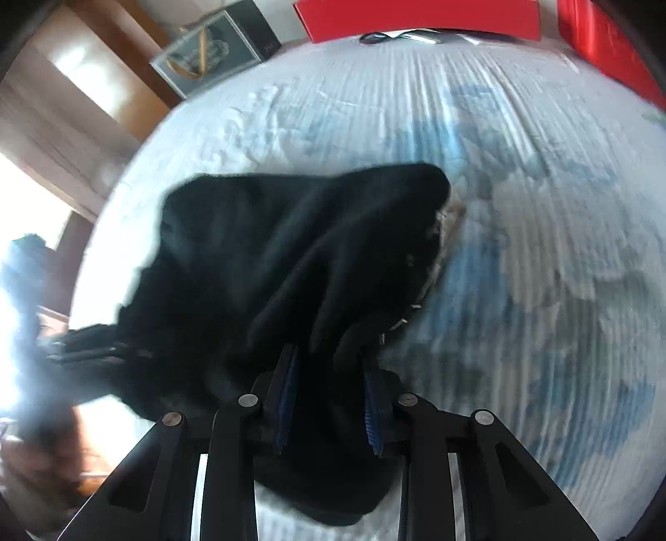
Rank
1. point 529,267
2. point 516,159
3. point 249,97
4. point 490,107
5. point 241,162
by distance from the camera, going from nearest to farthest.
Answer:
point 529,267
point 516,159
point 490,107
point 241,162
point 249,97

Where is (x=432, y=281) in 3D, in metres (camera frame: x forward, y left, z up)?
(0.136, -0.057, -0.001)

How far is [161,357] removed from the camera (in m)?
0.133

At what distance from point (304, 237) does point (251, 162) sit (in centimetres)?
16.8

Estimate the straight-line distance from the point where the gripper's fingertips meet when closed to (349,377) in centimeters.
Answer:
1.9

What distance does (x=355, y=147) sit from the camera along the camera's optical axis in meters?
0.201

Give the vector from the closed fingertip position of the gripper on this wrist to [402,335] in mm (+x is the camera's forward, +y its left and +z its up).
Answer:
(4, -38, 7)

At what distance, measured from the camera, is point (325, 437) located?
112 millimetres

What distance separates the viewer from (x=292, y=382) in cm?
9.3

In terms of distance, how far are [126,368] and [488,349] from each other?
8.55 inches

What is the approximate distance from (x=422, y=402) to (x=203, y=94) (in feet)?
2.460

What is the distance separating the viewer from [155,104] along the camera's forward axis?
0.583m

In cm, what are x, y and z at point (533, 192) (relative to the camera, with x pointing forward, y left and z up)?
(13.0, -14.2, 6.2)

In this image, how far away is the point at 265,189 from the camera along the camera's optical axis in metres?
0.177

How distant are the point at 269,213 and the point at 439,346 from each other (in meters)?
0.135

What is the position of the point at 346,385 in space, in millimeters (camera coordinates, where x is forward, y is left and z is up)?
(114, -7, -50)

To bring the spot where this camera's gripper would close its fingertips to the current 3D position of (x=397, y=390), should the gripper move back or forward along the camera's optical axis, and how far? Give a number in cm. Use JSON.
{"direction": "back", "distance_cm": 4.6}

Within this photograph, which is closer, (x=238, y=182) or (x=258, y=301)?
(x=258, y=301)

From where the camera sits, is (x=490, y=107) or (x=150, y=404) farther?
(x=490, y=107)

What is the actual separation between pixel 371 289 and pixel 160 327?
14.8 centimetres

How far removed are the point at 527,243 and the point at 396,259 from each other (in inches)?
3.53

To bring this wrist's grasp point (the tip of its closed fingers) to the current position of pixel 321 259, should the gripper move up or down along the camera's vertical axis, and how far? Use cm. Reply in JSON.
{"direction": "up", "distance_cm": 4.7}

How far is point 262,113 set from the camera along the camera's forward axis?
0.944ft

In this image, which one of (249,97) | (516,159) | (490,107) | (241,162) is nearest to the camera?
(516,159)

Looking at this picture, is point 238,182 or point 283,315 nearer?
point 283,315

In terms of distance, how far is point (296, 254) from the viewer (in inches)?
5.47

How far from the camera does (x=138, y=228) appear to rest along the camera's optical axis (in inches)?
12.31
